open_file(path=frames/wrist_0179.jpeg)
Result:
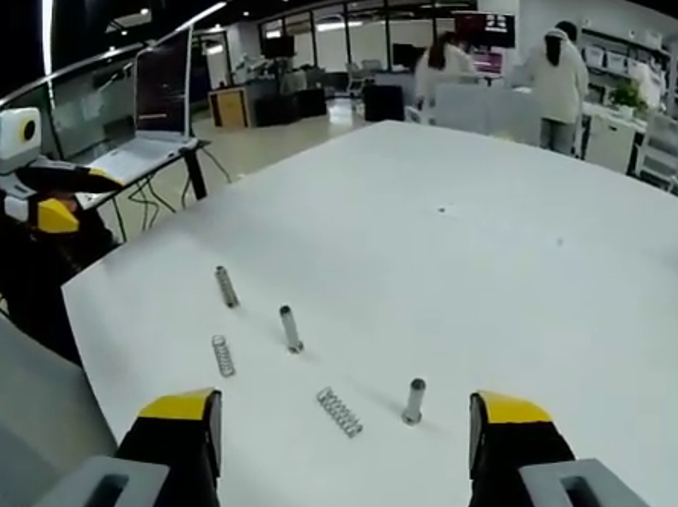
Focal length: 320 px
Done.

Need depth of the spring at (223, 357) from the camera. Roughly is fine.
324 mm.
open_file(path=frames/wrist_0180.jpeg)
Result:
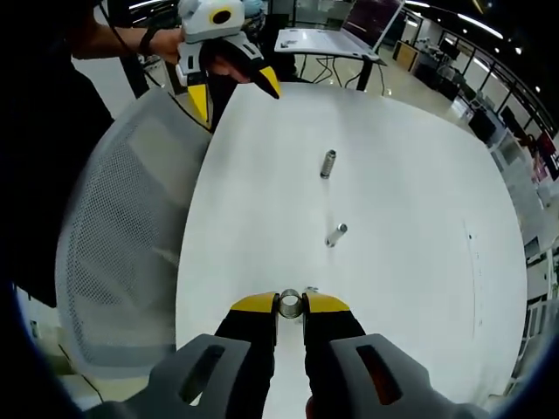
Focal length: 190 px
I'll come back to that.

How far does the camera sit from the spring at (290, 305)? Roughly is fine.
112 mm.
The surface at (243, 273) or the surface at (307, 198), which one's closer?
The surface at (243, 273).
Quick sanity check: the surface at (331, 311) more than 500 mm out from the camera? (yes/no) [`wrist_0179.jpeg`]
No.
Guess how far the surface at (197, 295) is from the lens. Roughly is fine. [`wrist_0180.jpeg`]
219 mm.
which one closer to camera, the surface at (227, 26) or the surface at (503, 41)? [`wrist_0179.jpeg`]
The surface at (503, 41).
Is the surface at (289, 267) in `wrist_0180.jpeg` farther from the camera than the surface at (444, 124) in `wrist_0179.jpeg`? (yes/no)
No.
